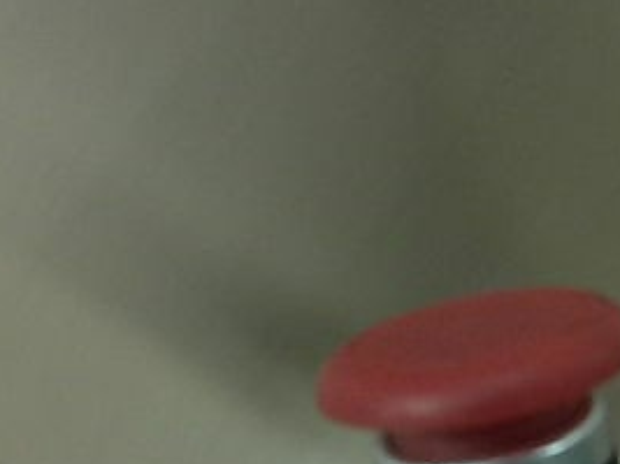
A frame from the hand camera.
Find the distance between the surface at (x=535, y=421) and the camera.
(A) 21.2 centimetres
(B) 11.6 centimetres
B

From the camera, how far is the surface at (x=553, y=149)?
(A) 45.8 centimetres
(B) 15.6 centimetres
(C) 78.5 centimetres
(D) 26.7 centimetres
D

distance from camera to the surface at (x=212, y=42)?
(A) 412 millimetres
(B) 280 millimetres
B

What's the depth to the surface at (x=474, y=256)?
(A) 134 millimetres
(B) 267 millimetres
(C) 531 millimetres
B

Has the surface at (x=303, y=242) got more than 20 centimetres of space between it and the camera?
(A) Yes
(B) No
A

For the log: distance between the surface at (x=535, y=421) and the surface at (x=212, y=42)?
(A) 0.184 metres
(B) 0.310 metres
A

